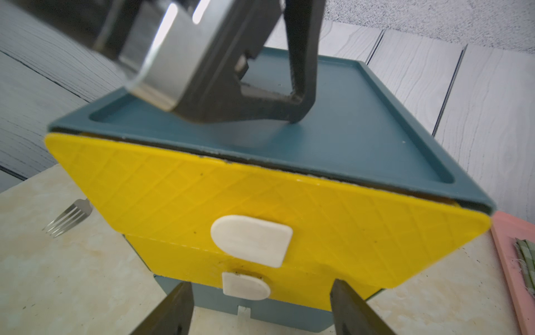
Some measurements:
1. Figure out whether the fork at (78, 211) lies left or right of the hand.
[A] left [B] right
A
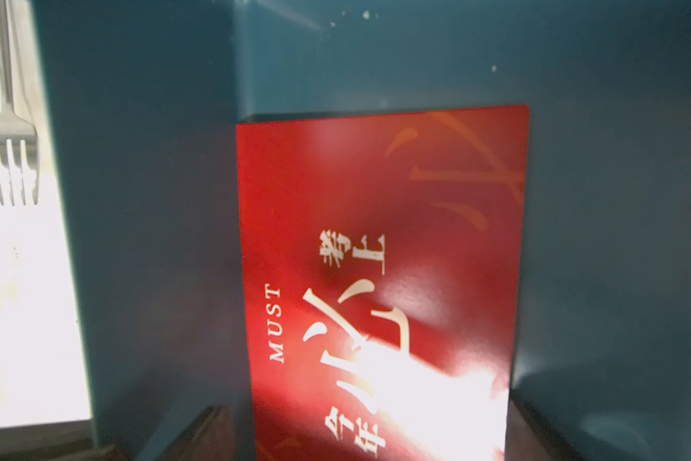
2. Figure out whether the fork at (17, 134) lies left or right of the hand.
[A] right [B] left
B
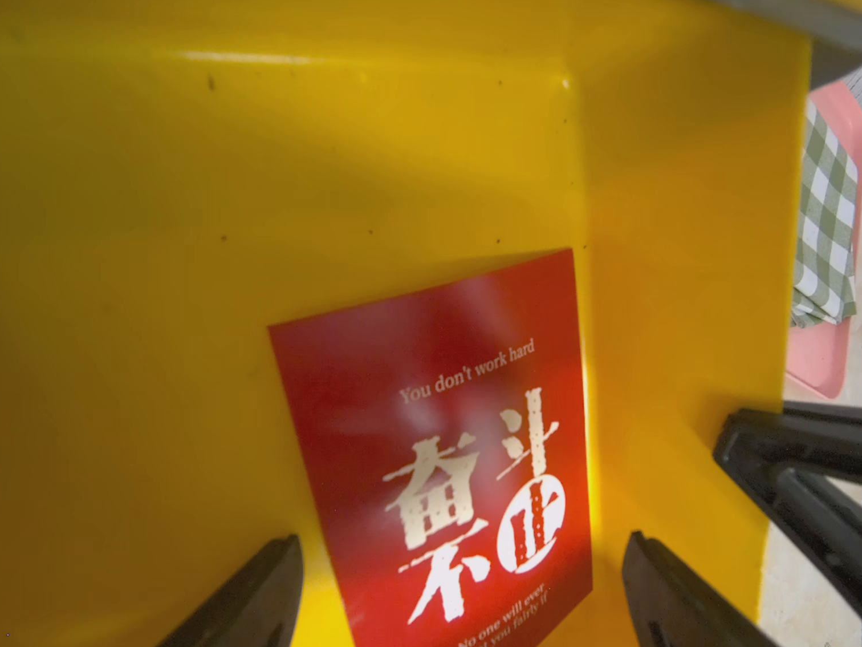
3. Figure out whether the pink tray at (817, 352) lies left or right of the hand.
[A] right [B] left
A
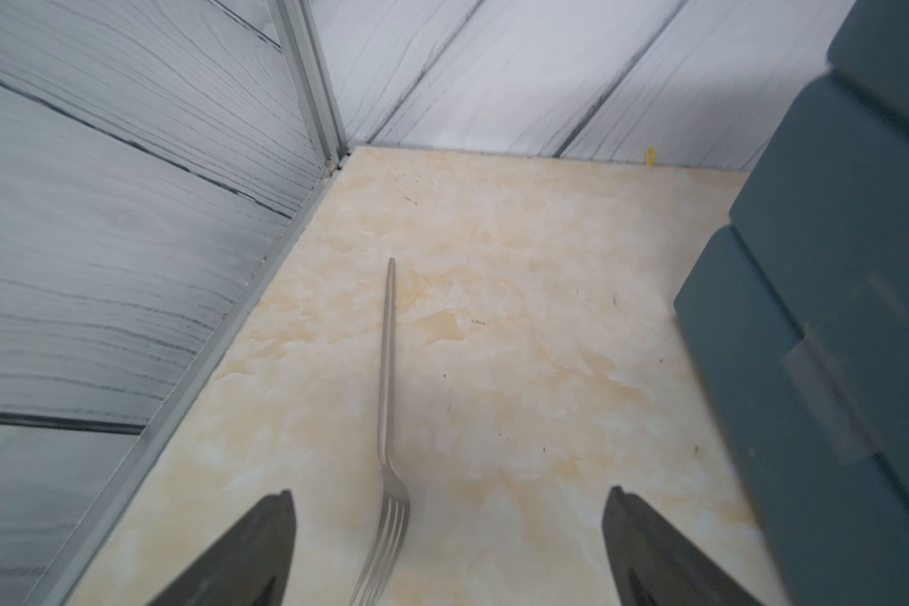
4. Figure out whether the fork at (395, 513) lies left or right of the hand.
[A] left [B] right
A
